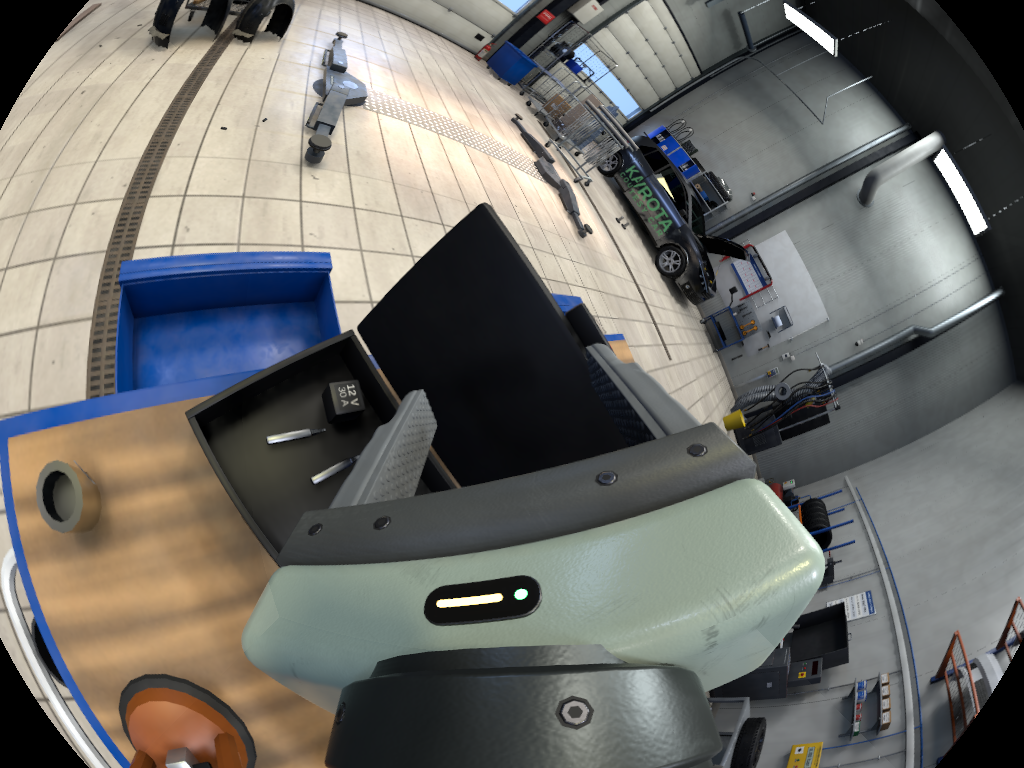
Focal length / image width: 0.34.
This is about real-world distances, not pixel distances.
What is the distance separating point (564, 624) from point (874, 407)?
979.2 centimetres

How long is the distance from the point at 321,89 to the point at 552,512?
306.5cm

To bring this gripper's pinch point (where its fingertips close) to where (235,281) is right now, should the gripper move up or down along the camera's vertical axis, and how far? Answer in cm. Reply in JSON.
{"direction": "up", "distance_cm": 20.5}

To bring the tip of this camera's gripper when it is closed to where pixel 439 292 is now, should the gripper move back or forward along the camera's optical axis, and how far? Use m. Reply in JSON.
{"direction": "forward", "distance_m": 0.045}

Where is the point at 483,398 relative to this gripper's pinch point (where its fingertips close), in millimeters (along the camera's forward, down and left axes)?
(62, 8, 18)

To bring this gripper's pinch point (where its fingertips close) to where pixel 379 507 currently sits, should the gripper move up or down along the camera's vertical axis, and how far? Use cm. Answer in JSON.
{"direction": "down", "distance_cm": 2.8}

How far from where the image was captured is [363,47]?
2215 millimetres

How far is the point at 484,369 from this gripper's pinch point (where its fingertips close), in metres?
0.057

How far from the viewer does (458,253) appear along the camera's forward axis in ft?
0.702

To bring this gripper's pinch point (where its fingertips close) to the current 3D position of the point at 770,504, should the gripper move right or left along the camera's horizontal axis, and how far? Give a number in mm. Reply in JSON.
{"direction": "right", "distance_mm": 46}

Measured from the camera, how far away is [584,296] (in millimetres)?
2980

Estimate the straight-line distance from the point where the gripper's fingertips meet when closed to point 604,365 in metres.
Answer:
0.058

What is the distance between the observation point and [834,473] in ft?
18.446

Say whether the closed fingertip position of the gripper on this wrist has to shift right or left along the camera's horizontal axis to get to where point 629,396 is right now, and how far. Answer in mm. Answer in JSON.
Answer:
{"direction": "right", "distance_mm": 44}

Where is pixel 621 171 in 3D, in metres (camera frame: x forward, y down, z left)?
(5.909, -4.372, -2.253)

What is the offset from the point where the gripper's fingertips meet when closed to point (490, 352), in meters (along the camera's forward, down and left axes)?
(0.046, -0.023, 0.012)

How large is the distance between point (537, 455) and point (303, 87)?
9.715ft

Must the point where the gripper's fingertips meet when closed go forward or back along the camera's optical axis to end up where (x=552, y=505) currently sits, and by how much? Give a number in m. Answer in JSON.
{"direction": "back", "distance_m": 0.122}

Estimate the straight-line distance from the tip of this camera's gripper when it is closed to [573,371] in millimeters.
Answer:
50

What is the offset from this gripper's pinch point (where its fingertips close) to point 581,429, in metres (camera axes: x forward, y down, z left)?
(0.040, 0.028, -0.049)
